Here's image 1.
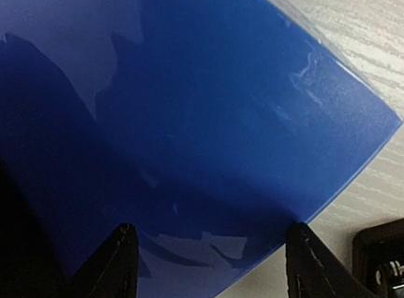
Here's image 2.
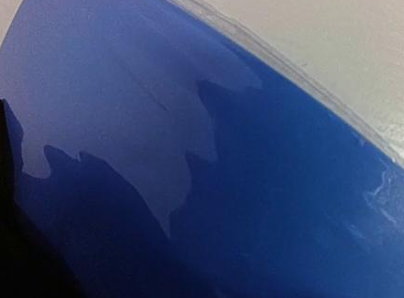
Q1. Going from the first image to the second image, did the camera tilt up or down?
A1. up

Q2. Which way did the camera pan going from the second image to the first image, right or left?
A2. right

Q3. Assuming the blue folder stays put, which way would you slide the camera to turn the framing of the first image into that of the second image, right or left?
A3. left

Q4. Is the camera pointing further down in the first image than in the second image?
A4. yes

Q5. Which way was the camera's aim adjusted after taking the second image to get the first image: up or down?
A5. down

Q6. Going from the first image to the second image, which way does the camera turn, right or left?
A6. left

